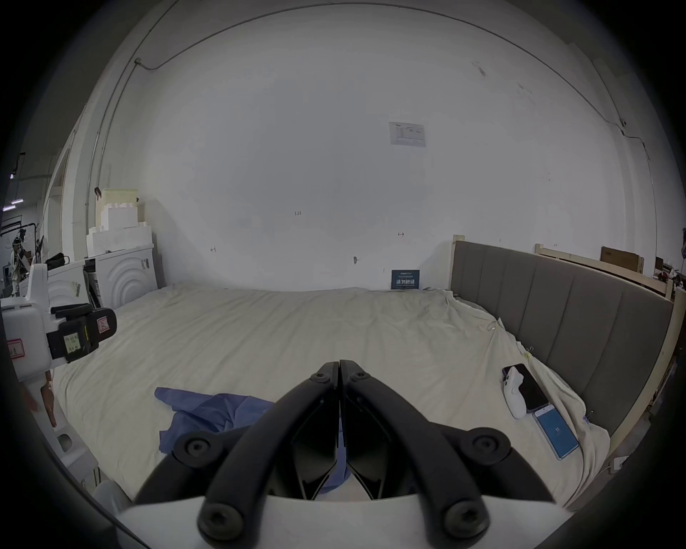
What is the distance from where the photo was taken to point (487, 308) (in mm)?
689

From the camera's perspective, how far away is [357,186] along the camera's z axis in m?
1.104

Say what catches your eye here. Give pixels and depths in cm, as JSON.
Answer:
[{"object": "shirt", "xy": [211, 408], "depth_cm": 31.5}]

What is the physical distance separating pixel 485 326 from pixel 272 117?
1.609 m

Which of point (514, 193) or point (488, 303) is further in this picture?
point (514, 193)

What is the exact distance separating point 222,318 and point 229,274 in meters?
0.609

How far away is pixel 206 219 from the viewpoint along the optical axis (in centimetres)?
118.3

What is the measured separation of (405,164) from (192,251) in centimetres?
157.7

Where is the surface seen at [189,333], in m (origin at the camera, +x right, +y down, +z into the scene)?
(-0.578, 0.219, 0.604)

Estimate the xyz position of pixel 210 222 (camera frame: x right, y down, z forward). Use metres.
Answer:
(-0.925, -0.368, 1.187)

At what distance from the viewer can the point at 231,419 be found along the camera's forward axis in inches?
12.12

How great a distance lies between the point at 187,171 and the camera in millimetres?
1101

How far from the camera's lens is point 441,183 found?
1067mm

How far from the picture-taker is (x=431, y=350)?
0.546m

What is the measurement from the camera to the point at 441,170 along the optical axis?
3.432 ft

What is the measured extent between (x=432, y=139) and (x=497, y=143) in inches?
21.18

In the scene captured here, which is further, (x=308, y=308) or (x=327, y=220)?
(x=327, y=220)

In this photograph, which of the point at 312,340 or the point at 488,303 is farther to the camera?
the point at 488,303
